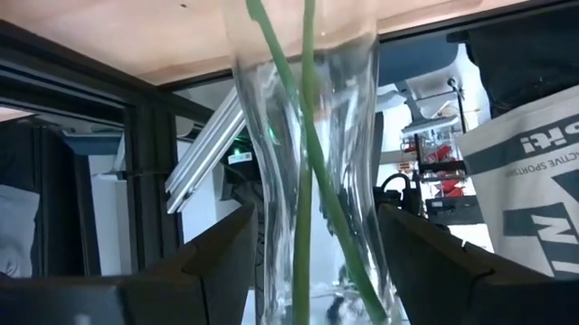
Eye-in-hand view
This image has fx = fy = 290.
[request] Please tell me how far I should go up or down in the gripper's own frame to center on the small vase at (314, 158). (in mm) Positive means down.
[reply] -18
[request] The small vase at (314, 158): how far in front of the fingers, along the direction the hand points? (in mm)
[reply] 14
